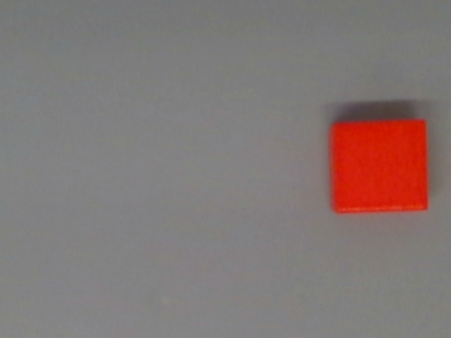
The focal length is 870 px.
### What's the camera's distance to the red block at x=380, y=165?
Approx. 426 mm

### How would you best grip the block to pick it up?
By two opposite sides, gently

### How wide does the red block at x=380, y=165 measure?
Approx. 47 mm

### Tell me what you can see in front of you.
A single bright red, square-looking block sits on a plain grey surface, towards the right of the view. There is a dark shadow along its far edge. The rest of the surface is almost entirely empty.

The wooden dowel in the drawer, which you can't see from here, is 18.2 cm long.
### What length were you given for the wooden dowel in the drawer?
18.2 cm

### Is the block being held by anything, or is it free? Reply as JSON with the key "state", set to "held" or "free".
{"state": "free"}

